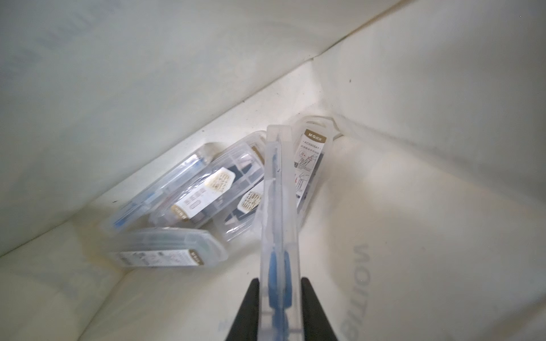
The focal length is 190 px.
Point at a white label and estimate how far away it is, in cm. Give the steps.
Position in the image: (215, 186)
Endpoints: (178, 214), (232, 172)
Apparent span = sqrt((232 - 178)^2 + (214 - 172)^2) = 68 px
True span ≈ 6.7 cm
Distance = focal length * true span / apparent span = 190 * 6.7 / 68 = 18.7 cm
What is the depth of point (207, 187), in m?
0.189
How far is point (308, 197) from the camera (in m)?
0.201
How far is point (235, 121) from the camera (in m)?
0.203
